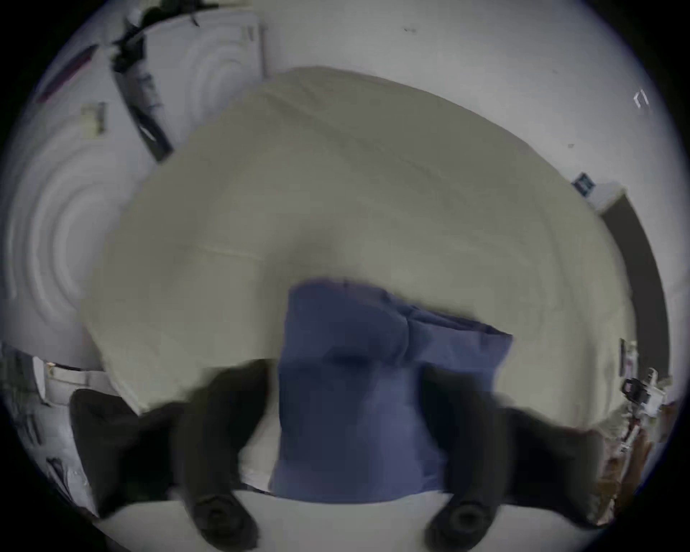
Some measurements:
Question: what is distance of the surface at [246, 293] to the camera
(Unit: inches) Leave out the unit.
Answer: 9.1

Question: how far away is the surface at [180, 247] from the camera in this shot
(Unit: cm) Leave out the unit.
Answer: 24.0

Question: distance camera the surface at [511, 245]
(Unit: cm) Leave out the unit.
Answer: 26.0

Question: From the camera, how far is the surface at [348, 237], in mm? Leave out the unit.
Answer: 233

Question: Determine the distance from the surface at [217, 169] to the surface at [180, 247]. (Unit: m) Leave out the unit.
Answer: 0.140

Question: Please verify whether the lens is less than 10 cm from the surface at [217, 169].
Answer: Nope.

